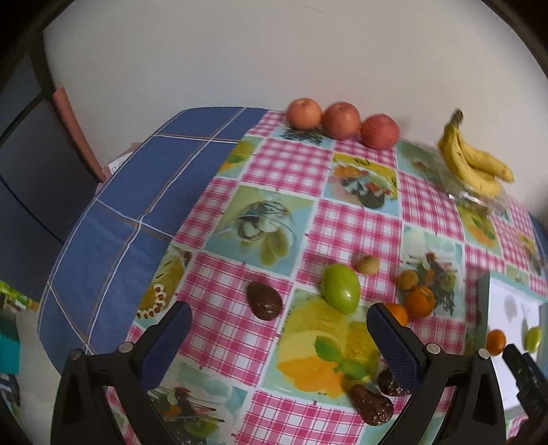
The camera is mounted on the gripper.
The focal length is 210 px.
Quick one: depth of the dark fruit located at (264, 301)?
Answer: About 190 millimetres.
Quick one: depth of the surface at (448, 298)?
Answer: About 202 millimetres.
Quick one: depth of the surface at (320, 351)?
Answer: About 190 millimetres.
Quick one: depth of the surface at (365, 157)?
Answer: About 331 millimetres.
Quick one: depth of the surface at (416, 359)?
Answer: About 58 millimetres.
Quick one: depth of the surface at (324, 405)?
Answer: About 159 millimetres.
